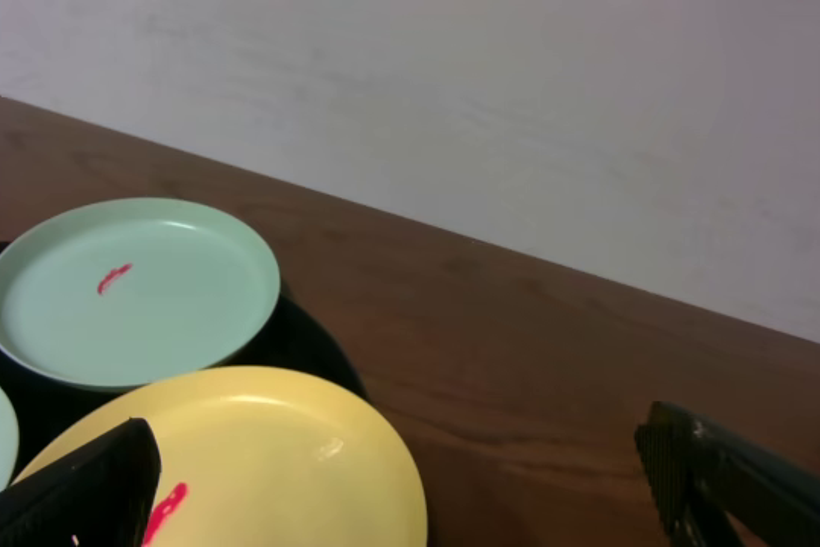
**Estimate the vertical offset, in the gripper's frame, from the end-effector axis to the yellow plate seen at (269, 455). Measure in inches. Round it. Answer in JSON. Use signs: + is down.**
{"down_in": 5}

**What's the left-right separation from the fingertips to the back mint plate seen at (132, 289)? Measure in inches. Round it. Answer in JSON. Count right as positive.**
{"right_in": -7}

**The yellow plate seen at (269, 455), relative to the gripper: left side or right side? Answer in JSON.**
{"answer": "left"}

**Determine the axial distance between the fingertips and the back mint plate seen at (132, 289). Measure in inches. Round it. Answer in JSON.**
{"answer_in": 9}

